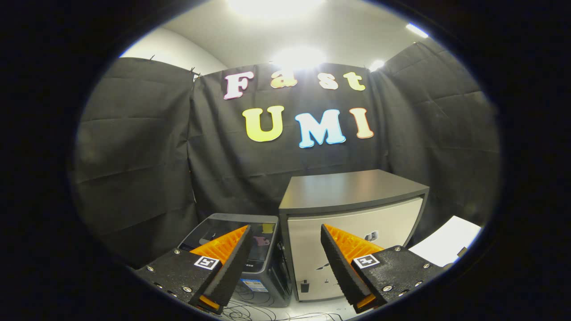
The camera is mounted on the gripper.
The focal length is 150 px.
distance from camera to the spot at (173,160) - 78 cm
distance from camera to the small dark grey washing machine at (267,256) - 37 cm
distance from camera to the spot at (167,203) - 68 cm
distance from camera to the spot at (339,222) - 28 cm
distance from camera to the grey cabinet at (352,191) - 34 cm
distance from camera to the spot at (227,226) - 58 cm
the spot at (258,233) distance from viewpoint - 51 cm
depth of the spot at (375,88) - 101 cm
